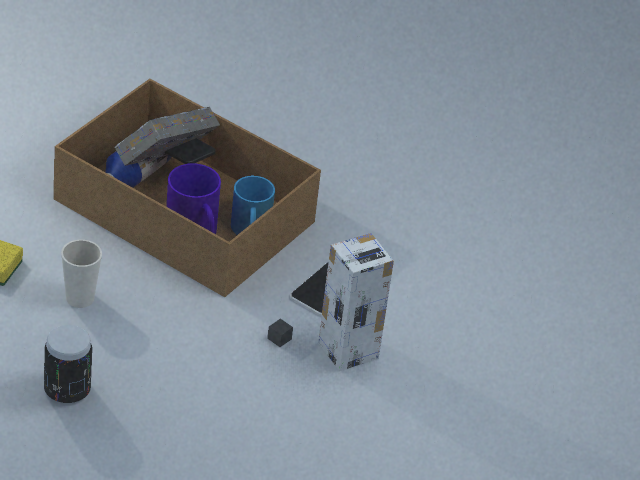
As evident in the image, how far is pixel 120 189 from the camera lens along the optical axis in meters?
3.927

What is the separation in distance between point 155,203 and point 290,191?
0.937ft

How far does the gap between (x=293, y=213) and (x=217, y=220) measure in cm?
13.5

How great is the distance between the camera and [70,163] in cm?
397.3

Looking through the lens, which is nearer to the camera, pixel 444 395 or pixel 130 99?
pixel 444 395

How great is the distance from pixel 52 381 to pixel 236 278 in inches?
16.19

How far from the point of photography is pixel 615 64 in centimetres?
451.1

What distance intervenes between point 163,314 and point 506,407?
59.1 centimetres

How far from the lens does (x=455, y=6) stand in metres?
4.607

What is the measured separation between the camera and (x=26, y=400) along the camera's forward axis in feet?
12.084

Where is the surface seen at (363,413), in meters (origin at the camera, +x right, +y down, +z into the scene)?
(0.070, 0.280, 3.732)

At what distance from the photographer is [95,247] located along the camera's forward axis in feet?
12.550

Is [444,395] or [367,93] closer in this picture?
[444,395]

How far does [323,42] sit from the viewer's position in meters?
4.475

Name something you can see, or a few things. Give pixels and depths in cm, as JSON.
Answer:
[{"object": "box", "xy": [355, 301], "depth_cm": 370.3}]

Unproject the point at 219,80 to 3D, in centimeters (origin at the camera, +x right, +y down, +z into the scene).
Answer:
(-18.9, -30.0, 435.4)

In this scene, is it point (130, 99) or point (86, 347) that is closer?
point (86, 347)

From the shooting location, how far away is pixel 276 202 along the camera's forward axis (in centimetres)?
410.0
